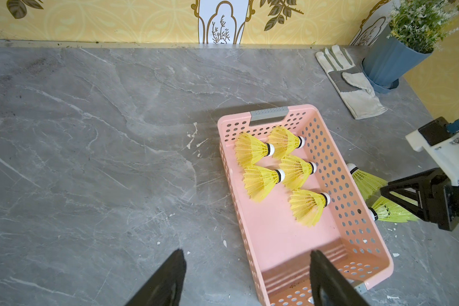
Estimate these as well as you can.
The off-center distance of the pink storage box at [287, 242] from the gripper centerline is 0.080 m to the right.
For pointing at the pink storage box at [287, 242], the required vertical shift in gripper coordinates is down.
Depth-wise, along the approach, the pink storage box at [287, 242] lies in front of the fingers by 0.172 m.
